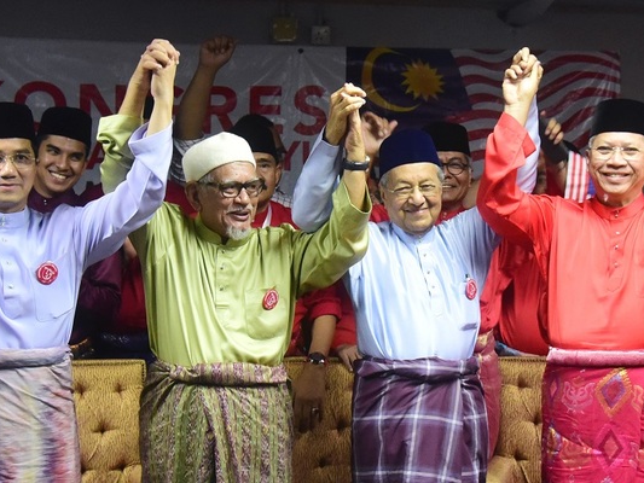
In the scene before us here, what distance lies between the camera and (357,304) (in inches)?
135

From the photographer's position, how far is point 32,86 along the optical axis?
5411 millimetres

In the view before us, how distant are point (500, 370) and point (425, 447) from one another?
101cm

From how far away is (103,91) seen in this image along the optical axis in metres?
5.46

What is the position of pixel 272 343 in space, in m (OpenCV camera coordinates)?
(-0.14, 0.29, 3.27)

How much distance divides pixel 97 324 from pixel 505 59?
2650 mm

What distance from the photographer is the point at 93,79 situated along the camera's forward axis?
17.9 feet

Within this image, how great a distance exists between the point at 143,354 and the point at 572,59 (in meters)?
2.85

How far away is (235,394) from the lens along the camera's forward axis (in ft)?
10.4

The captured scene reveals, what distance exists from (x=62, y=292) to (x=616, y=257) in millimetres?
1591

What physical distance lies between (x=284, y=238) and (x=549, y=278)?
793mm

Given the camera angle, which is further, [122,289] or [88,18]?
[88,18]

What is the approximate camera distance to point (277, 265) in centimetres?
333

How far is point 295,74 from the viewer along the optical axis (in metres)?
5.61

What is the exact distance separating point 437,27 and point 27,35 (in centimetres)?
208

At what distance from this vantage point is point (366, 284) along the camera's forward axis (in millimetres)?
3402

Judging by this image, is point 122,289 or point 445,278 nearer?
point 445,278

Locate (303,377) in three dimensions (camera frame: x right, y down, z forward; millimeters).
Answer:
(-60, 449, 3828)

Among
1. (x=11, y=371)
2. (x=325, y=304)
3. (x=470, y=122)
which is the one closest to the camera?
(x=11, y=371)

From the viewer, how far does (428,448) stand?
3302mm

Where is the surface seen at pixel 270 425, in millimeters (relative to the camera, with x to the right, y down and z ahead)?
(-145, 513, 3221)

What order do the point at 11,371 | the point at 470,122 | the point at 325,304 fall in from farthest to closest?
1. the point at 470,122
2. the point at 325,304
3. the point at 11,371

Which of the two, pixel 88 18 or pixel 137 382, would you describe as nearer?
pixel 137 382
